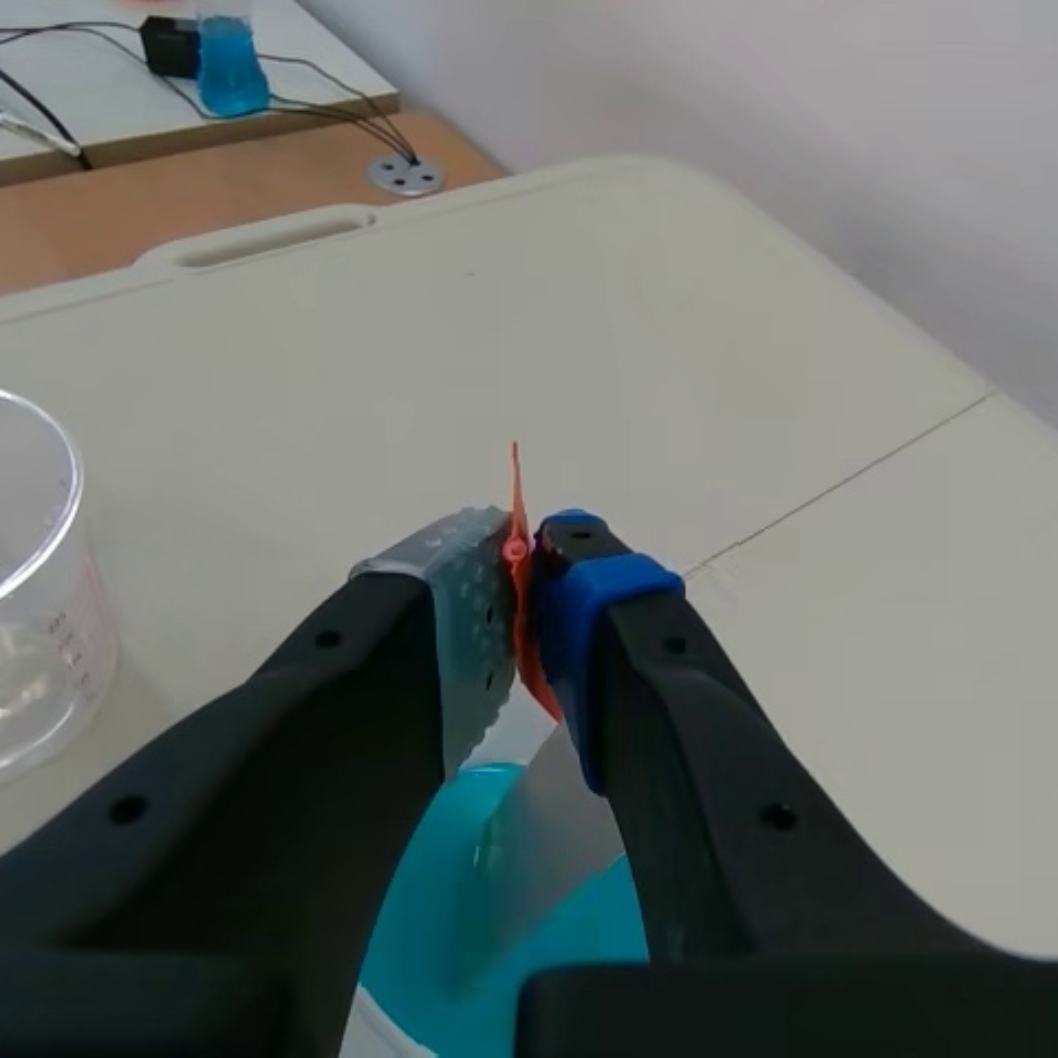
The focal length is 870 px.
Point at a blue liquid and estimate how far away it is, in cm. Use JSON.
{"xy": [232, 82], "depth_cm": 85.4}
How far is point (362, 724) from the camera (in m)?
0.087
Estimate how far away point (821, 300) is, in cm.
47.2
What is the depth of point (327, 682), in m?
0.082
